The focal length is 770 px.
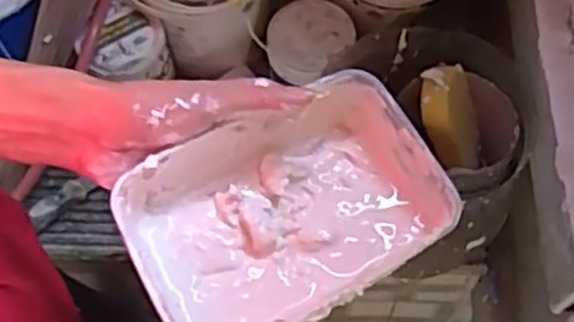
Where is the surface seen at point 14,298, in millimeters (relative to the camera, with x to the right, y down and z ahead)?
(-159, 80, 450)

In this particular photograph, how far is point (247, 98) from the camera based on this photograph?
0.417 meters

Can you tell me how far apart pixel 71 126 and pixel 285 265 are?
139 millimetres

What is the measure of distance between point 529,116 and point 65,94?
21.20 inches

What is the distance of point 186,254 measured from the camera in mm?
423

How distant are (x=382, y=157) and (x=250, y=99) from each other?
0.303 feet

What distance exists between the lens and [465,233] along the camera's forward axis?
2.669ft

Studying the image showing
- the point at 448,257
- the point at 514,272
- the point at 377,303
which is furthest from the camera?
the point at 377,303

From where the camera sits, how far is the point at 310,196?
17.68 inches

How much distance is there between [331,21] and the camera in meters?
0.955

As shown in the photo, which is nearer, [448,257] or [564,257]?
[564,257]

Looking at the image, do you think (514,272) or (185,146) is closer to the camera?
(185,146)

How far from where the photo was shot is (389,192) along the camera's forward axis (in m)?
0.457

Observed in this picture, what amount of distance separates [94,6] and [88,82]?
57.6 cm

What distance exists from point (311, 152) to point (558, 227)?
1.217 ft

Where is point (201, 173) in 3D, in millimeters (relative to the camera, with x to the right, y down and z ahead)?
(-49, 7, 443)

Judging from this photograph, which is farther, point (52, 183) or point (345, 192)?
point (52, 183)

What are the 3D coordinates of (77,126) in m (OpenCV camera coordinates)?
(-0.113, -0.018, 0.419)

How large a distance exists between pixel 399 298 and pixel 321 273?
0.685m

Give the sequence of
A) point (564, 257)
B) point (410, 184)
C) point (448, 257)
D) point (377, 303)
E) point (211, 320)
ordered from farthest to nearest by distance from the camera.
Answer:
point (377, 303), point (448, 257), point (564, 257), point (410, 184), point (211, 320)

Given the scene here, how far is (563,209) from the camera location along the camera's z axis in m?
0.727

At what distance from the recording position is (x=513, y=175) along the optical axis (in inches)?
31.07

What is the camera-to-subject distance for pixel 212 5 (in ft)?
2.984
